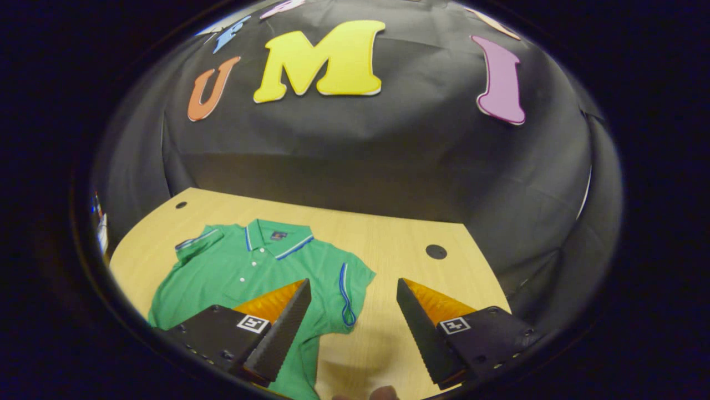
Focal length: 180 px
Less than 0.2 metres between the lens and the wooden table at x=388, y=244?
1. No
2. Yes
1

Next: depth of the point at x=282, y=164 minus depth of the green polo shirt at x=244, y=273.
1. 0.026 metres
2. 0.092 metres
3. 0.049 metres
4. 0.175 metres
4

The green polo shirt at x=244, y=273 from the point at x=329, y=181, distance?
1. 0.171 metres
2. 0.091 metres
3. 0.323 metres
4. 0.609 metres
3

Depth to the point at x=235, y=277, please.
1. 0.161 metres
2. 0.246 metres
2

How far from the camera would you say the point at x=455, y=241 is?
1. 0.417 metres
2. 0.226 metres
1

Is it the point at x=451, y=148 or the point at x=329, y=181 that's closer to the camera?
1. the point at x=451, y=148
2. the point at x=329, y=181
1

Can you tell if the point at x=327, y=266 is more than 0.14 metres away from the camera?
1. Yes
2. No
1

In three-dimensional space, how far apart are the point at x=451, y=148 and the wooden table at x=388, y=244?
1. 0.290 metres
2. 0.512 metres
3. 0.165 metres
1

